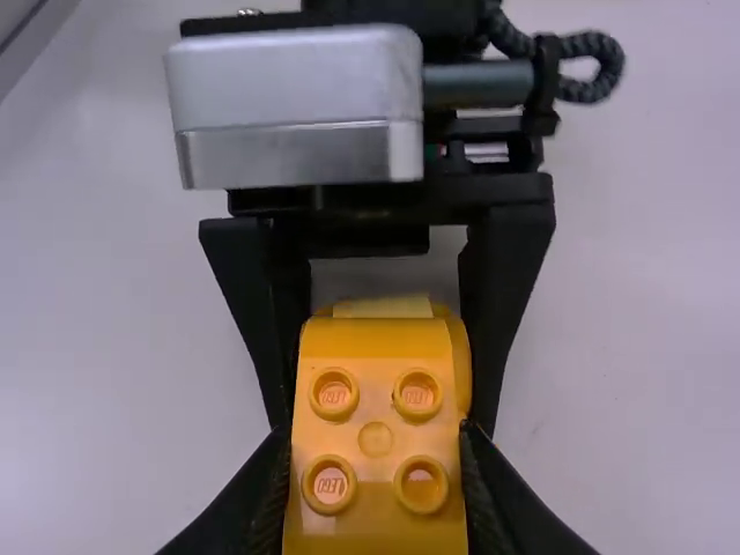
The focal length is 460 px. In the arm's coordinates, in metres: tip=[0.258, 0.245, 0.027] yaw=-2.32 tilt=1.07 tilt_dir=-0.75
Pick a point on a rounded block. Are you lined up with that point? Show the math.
Rounded block: pixel (378, 437)
Going straight down, the gripper lands at: (374, 449)
Error right in the picture: about 0.000 m
Error up in the picture: about -0.001 m
Picture right, in the arm's axes = (cos(yaw), sin(yaw)) = (cos(-2.32), sin(-2.32)) = (-0.681, -0.732)
Picture up, in the arm's axes = (-sin(yaw), cos(yaw)) = (0.732, -0.681)
Move = error right * picture right + error up * picture up = 0.000 * (-0.681, -0.732) + (-0.001) * (0.732, -0.681) = (-0.001, 0.001) m
Goal = tip + move = (0.258, 0.245) + (-0.001, 0.001) = (0.257, 0.246) m
Distance to move = sqrt((-0.001)^2 + 0.001^2) = 0.001 m
Lined up (within 0.02 m)? 0.001 < 0.02, so yes
